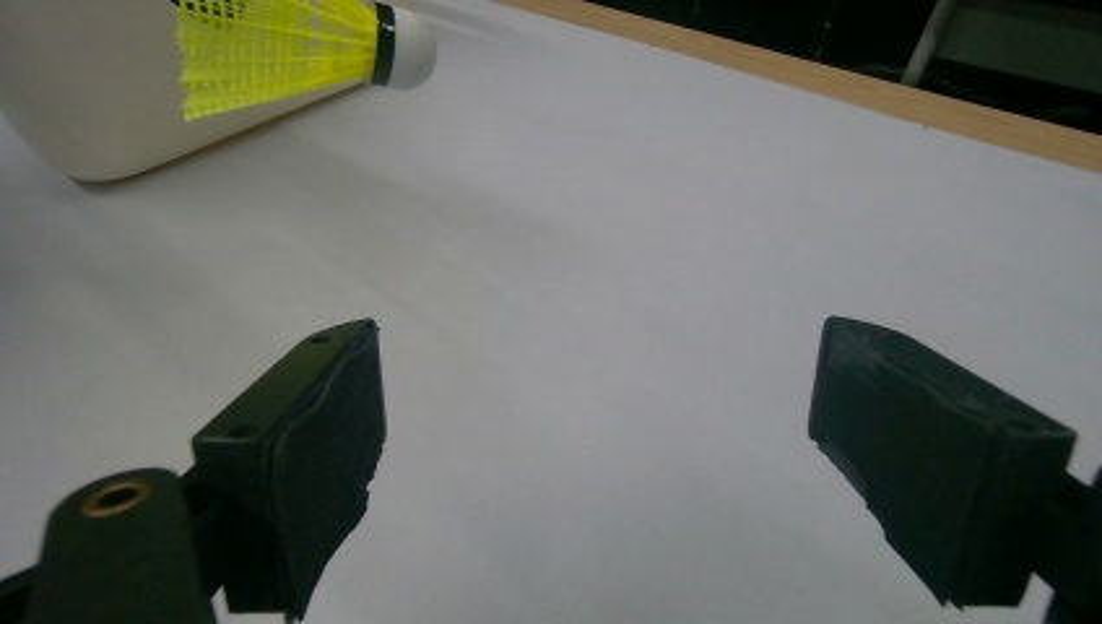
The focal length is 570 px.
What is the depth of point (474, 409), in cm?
21.0
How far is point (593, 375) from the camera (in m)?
0.22
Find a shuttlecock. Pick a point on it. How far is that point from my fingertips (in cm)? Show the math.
Where the fingertips would meet: at (594, 344), depth ~ 11.2 cm
Shuttlecock: at (269, 50), depth ~ 17.2 cm
Forward = object depth - fingertip depth = 17.2 - 11.2 = 6.0 cm
Right of the fingertips ~ -9.5 cm
Down from the fingertips ~ -8.6 cm
Straight-line distance = sqrt(forward**2 + right**2 + down**2) = sqrt(6.0**2 + (-9.5)**2 + (-8.6)**2) = 14.1 cm
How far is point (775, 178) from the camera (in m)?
0.31
